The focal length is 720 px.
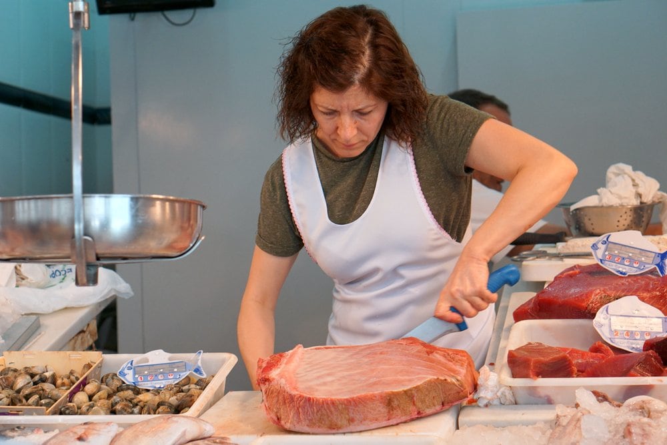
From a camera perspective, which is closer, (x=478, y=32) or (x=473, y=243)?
(x=473, y=243)

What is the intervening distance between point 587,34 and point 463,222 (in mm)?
2575

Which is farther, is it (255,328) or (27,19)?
(27,19)

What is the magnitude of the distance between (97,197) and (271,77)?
3.67 metres

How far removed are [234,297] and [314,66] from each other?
9.96 feet

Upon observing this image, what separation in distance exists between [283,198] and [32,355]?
806 millimetres

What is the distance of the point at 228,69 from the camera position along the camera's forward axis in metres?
4.58

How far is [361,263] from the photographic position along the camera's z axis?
1996 millimetres

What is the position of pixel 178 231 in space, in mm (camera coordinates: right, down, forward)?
(-234, 14, 1086)

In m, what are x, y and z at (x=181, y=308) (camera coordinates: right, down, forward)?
(-0.99, 0.56, 4.68)

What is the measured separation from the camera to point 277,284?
2.10m

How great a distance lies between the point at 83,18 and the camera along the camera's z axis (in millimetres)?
1033

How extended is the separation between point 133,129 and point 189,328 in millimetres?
1345

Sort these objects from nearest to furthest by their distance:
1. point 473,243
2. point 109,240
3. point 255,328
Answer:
point 109,240 → point 473,243 → point 255,328

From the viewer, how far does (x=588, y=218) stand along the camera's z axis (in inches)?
115

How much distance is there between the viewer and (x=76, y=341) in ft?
8.51

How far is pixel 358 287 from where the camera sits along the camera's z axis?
2.07 meters

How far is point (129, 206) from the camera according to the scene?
1013 mm

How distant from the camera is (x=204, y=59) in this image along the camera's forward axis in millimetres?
4598

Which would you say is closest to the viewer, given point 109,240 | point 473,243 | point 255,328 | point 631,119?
point 109,240

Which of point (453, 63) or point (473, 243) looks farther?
point (453, 63)

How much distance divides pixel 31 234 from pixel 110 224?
0.11m

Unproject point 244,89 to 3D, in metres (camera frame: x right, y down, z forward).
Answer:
(-0.57, -0.85, 4.57)
